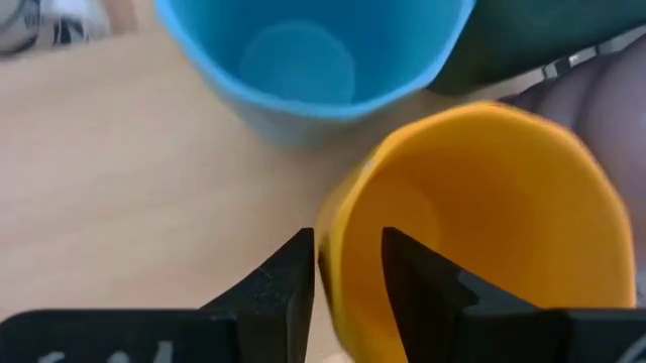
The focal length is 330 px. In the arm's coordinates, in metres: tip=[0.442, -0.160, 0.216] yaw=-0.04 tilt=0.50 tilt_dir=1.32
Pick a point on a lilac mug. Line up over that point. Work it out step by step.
Lilac mug: at (606, 101)
Going straight down, the gripper lands at: (324, 233)
Offset right in the picture ~ 0.075 m
Offset up in the picture ~ 0.043 m
Picture right, in the arm's axes = (cos(yaw), sin(yaw)) = (cos(-0.04), sin(-0.04)) = (0.999, -0.040)
Picture up, in the arm's axes = (-sin(yaw), cos(yaw)) = (0.040, 0.999)
Move = offset right * picture right + offset up * picture up = 0.075 * (0.999, -0.040) + 0.043 * (0.040, 0.999) = (0.077, 0.040) m
Goal = tip + move = (0.442, -0.160) + (0.077, 0.040) = (0.519, -0.120) m
Distance to move = sqrt(0.077**2 + 0.040**2) = 0.087 m
Already lined up (within 0.02 m)? 0.087 >= 0.02, so no
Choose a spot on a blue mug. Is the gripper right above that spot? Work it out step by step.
Blue mug: at (302, 50)
Going straight down, the gripper lands at: (324, 233)
Offset right in the picture ~ -0.014 m
Offset up in the picture ~ 0.101 m
Picture right, in the arm's axes = (cos(yaw), sin(yaw)) = (cos(-0.04), sin(-0.04)) = (0.999, -0.040)
Picture up, in the arm's axes = (-sin(yaw), cos(yaw)) = (0.040, 0.999)
Move = offset right * picture right + offset up * picture up = -0.014 * (0.999, -0.040) + 0.101 * (0.040, 0.999) = (-0.010, 0.101) m
Goal = tip + move = (0.442, -0.160) + (-0.010, 0.101) = (0.432, -0.059) m
Distance to move = sqrt((-0.010)**2 + 0.101**2) = 0.101 m
Lined up (within 0.02 m)? 0.101 >= 0.02, so no
